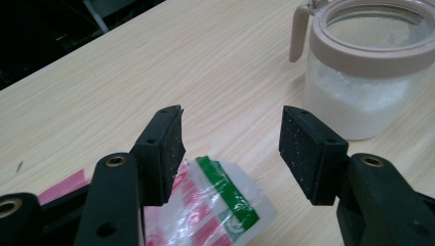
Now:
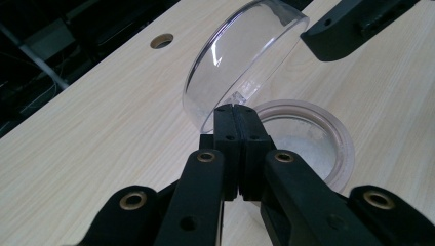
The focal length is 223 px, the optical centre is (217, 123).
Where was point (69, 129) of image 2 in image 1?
[135, 48]
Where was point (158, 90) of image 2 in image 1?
[222, 24]
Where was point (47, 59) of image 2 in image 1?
[105, 17]
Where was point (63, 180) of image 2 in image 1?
[127, 84]
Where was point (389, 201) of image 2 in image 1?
on the gripper
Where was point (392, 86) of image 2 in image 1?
out of view
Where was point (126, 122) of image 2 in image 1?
[189, 46]
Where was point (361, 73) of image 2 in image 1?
out of view
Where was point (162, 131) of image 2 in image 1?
[224, 55]
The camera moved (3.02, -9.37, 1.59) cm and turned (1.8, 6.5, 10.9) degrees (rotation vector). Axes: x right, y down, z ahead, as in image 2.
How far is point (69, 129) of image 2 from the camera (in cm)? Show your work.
Same point in image 1: (135, 48)
Lens distortion: small
With the camera's turn undone = (135, 48) rotated by (-1.8, -6.5, -10.9) degrees = (93, 72)
Shift in y = 72 - 129 = -57 px
Pixels from centre = 72 - 123 = -51 px
Depth = (focal length * move down - pixels from centre * move ahead) / shift = (223 * (-9.37) - (-51) * 1.59) / (-57) = (-2089.51 - (-81.09)) / (-57) = -2008.42 / (-57) = 35.2 cm
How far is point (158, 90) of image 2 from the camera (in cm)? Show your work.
Same point in image 1: (222, 24)
Lens distortion: small
With the camera's turn undone = (222, 24) rotated by (-1.8, -6.5, -10.9) degrees = (179, 35)
Shift in y = 35 - 90 = -55 px
Pixels from centre = 35 - 123 = -88 px
Depth = (focal length * move down - pixels from centre * move ahead) / shift = (223 * (-9.37) - (-88) * 1.59) / (-55) = (-2089.51 - (-139.92)) / (-55) = -1949.59 / (-55) = 35.4 cm
